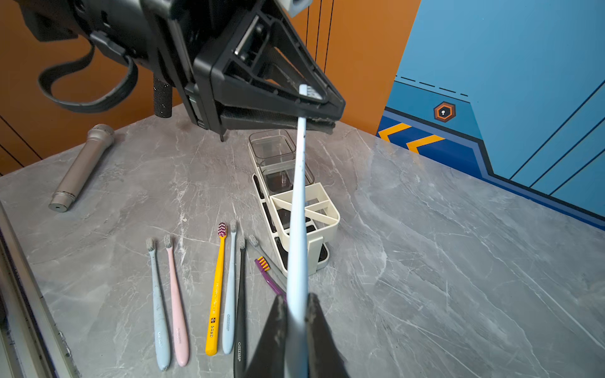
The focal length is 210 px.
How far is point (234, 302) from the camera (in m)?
0.307
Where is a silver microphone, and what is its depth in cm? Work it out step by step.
Location: (99, 140)
Opposite edges: (52, 210), (108, 125)
Size in the image = √((108 − 52)² + (210 − 125)²) = 102 px
Real size ≈ 22.1 cm
Depth = focal length × real size ÷ size in the image = 210 × 22.1 ÷ 102 = 45.5 cm
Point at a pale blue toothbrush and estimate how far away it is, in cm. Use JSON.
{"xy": [230, 301], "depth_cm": 30.6}
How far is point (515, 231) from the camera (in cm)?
41.8
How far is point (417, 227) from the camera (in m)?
0.413
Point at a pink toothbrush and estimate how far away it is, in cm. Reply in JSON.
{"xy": [179, 329], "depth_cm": 28.1}
